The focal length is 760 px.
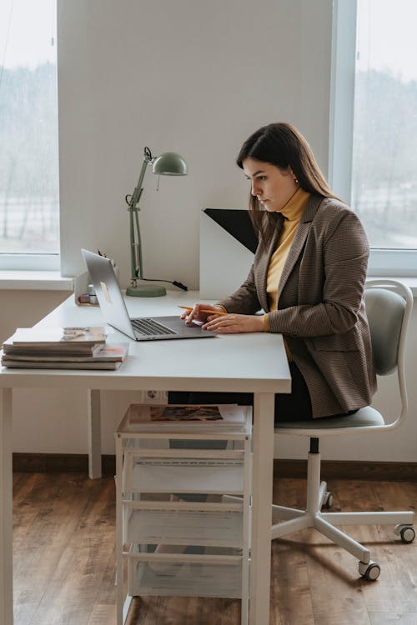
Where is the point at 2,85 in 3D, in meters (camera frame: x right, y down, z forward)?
(-0.85, -0.93, 3.12)

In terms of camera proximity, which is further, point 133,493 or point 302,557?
point 302,557

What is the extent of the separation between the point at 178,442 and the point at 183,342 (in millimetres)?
305

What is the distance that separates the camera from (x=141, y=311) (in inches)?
101

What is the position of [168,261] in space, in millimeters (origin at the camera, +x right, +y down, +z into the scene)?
(-161, -208, 3080)

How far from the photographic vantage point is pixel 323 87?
2912 mm

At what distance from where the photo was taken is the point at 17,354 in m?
1.77

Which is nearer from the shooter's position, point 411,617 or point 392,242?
point 411,617

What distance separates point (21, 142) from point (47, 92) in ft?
0.77

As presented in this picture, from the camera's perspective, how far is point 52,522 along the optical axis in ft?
8.80

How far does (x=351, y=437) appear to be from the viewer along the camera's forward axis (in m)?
3.11

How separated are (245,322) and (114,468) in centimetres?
116

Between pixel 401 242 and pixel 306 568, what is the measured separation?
144cm

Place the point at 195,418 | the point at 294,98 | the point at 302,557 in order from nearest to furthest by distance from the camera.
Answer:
the point at 195,418 → the point at 302,557 → the point at 294,98

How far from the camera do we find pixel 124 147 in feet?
9.85

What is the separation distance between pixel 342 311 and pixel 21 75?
1.79 m

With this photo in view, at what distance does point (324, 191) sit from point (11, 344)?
1.08 meters

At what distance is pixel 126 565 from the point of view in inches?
92.9

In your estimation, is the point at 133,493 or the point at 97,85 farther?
the point at 97,85

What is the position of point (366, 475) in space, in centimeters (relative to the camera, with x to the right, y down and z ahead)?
(65, 67, 312)

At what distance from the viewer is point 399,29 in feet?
9.91

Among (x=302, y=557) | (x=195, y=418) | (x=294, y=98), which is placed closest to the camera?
(x=195, y=418)

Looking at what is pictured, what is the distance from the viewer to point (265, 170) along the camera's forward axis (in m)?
2.32
